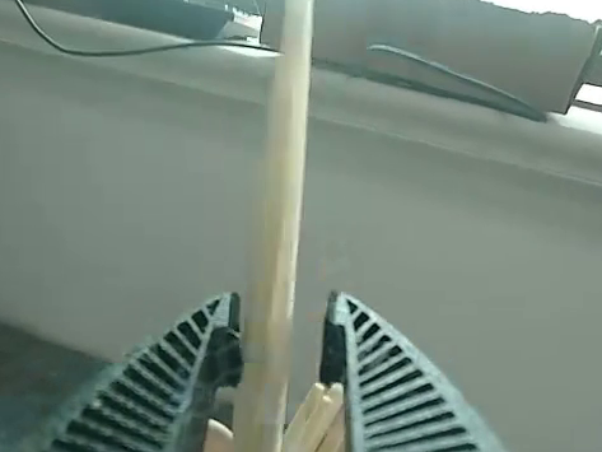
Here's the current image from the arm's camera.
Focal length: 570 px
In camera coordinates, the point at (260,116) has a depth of 38.2 centimeters.
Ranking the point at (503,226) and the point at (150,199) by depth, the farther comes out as the point at (150,199).
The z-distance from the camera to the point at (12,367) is 45.0 centimeters.
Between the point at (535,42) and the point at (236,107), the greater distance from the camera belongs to the point at (236,107).
